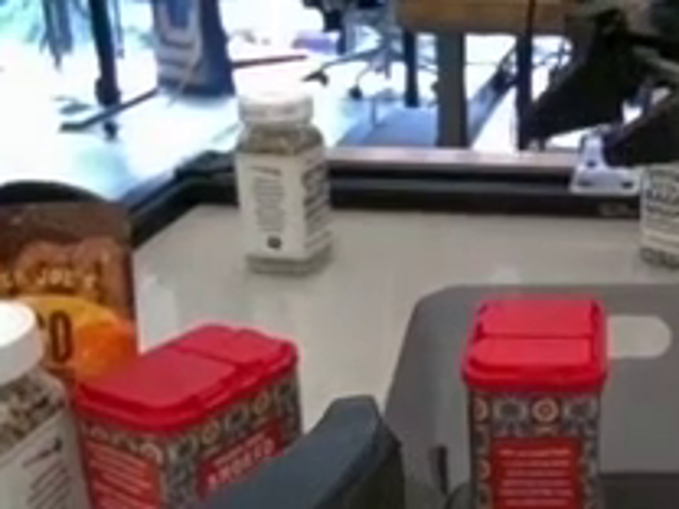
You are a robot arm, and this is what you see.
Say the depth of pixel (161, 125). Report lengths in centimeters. 375.0 cm.
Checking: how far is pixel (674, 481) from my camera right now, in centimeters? 43.1 cm.
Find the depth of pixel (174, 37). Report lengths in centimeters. 380.6 cm.
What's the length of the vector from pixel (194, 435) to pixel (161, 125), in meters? 3.453 m.
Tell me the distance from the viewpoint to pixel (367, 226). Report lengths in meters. 0.815 m.
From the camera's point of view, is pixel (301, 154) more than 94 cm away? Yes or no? No.
